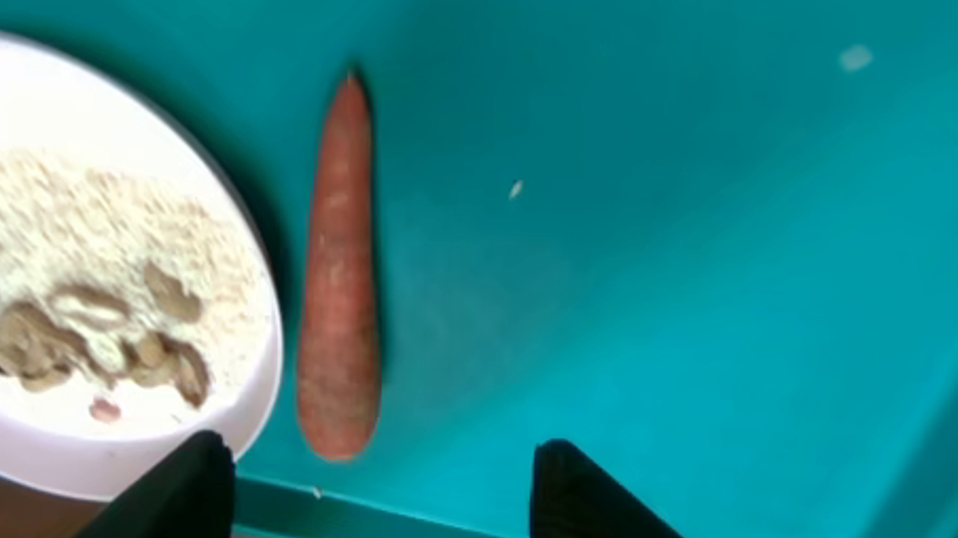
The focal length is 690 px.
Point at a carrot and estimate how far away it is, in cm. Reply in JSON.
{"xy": [335, 352], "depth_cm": 21.7}
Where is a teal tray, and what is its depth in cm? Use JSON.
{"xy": [717, 34], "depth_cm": 18.1}
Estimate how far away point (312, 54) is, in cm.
20.2
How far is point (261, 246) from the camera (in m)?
0.214
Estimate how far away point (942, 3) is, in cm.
16.8
